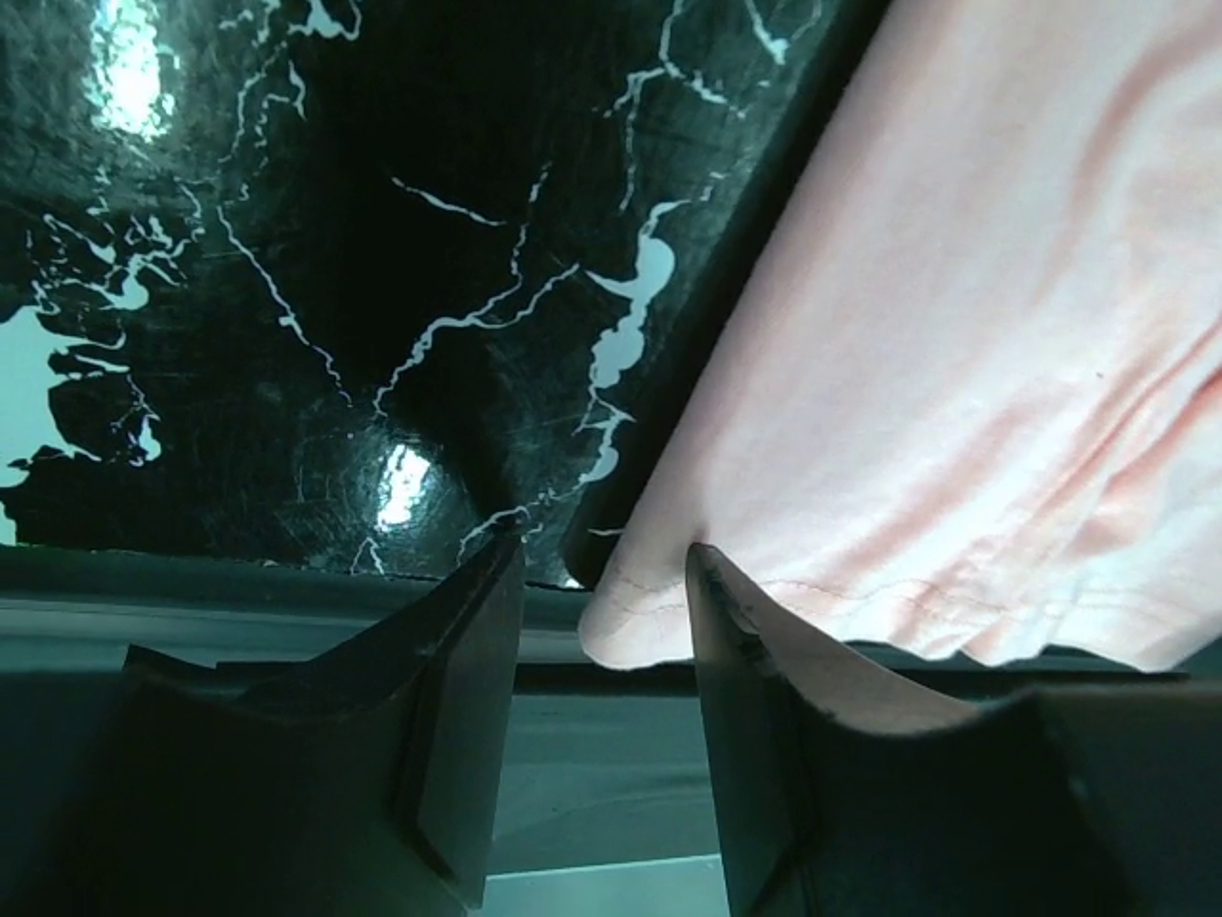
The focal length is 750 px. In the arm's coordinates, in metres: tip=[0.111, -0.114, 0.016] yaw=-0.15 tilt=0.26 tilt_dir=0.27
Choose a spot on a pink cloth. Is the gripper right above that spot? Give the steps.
Pink cloth: pixel (948, 438)
Spot straight below the gripper: (593, 525)
Error right in the picture ~ 0.073 m
Error up in the picture ~ 0.016 m
Picture right, in the arm's axes = (cos(yaw), sin(yaw)) = (cos(-0.15), sin(-0.15)) = (0.989, -0.149)
Picture up, in the arm's axes = (-sin(yaw), cos(yaw)) = (0.149, 0.989)
Move = error right * picture right + error up * picture up = 0.073 * (0.989, -0.149) + 0.016 * (0.149, 0.989) = (0.075, 0.005) m
Target = tip + move = (0.111, -0.114) + (0.075, 0.005) = (0.186, -0.109) m
Distance to move = sqrt(0.075**2 + 0.005**2) = 0.075 m
Lined up (within 0.02 m)? 0.075 >= 0.02, so no
